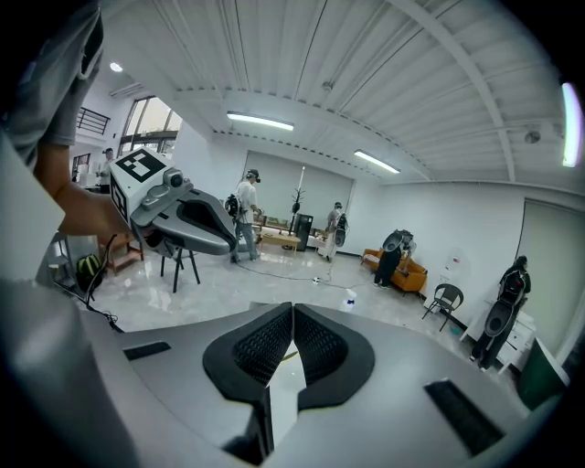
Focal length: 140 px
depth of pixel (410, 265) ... 2.6 m
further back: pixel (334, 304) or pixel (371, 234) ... pixel (371, 234)
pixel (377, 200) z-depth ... 4.2 m
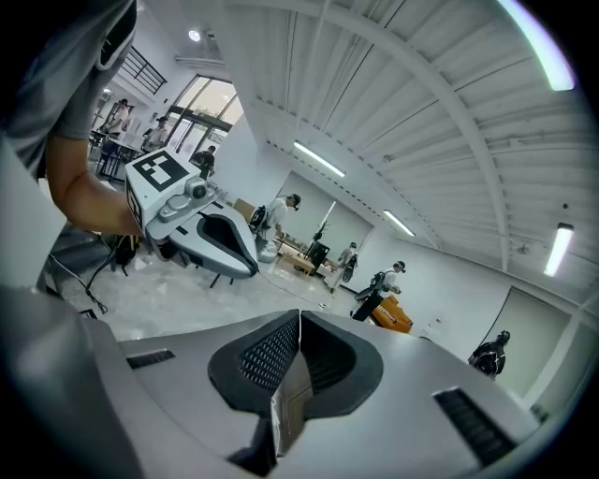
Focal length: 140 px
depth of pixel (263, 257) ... 3.2 m
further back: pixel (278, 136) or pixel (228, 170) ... pixel (228, 170)
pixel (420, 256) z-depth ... 3.5 m
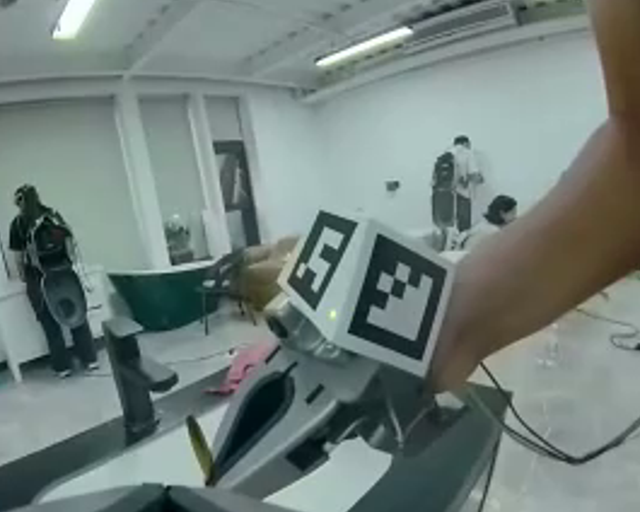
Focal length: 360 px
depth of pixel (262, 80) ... 4.8 m
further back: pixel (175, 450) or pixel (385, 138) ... pixel (385, 138)
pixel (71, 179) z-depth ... 3.0 m
